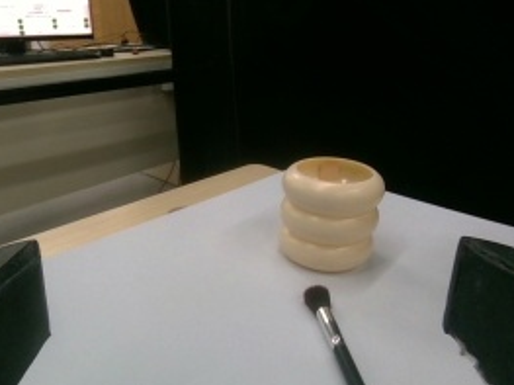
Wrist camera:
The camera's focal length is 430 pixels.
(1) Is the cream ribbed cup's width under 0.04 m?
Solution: No.
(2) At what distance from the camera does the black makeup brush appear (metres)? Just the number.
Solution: 0.386
